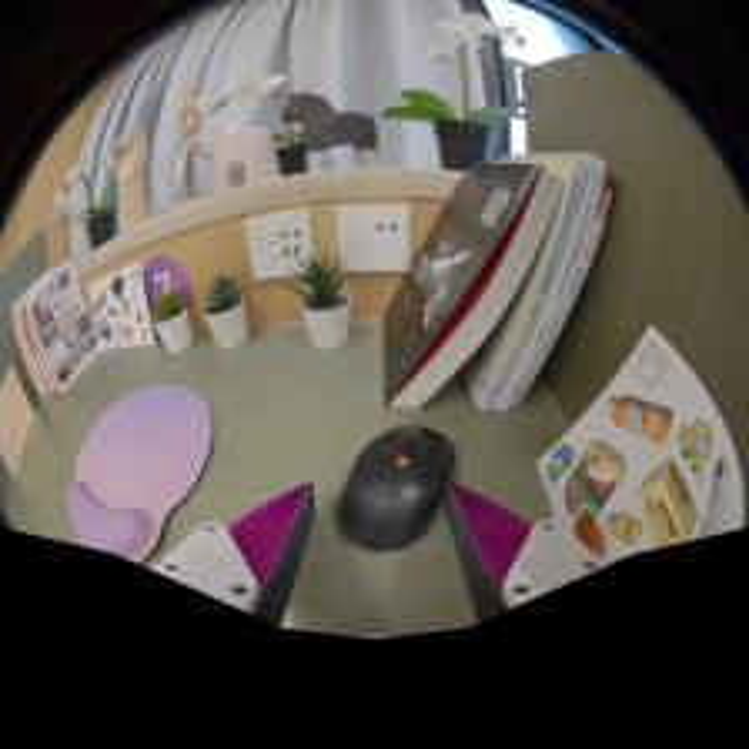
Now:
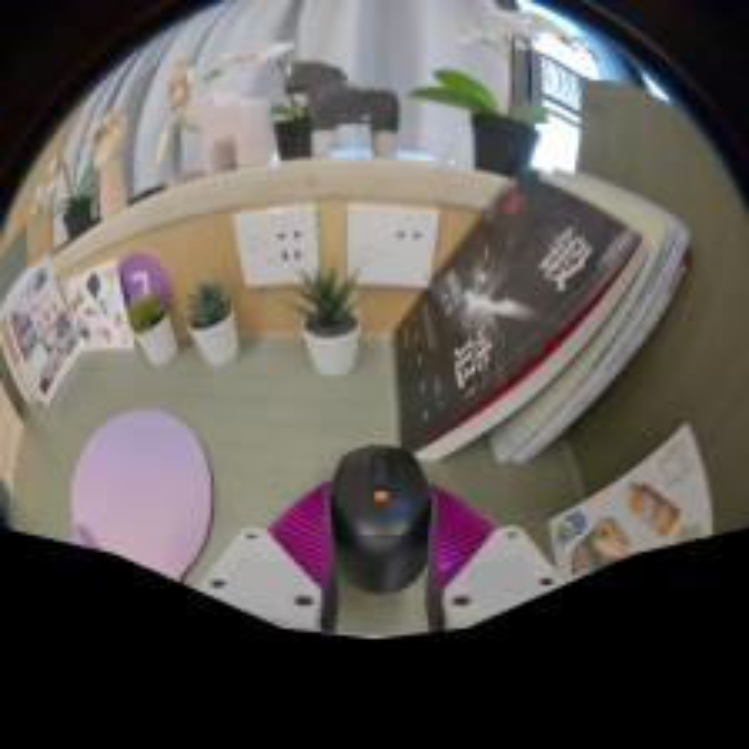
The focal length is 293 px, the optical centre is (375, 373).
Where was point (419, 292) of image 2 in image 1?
[401, 276]
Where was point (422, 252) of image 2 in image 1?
[399, 240]
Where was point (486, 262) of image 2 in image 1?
[448, 236]
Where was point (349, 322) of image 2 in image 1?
[340, 299]
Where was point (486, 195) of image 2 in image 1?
[449, 188]
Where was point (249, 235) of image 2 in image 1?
[256, 236]
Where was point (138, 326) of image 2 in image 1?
[159, 316]
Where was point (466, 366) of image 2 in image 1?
[431, 310]
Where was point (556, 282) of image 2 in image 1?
[490, 224]
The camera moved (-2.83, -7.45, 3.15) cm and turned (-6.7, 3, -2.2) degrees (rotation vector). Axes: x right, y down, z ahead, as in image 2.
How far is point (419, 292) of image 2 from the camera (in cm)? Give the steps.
In image 1: (401, 276)
Lens distortion: small
Without the rotation = (401, 276) rotated by (6.7, -3, 2.2) degrees = (391, 238)
Shift in y = 238 - 292 = -54 px
Pixels from centre = 238 - 373 = -135 px
Depth = (focal length * move down - pixels from centre * move ahead) / shift = (293 * (-7.45) - (-135) * 3.15) / (-54) = (-2182.85 - (-425.25)) / (-54) = -1757.6 / (-54) = 32.5 cm
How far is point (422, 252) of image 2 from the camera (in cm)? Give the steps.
In image 1: (399, 240)
Lens distortion: too large to triangulate
Depth: about 28.3 cm
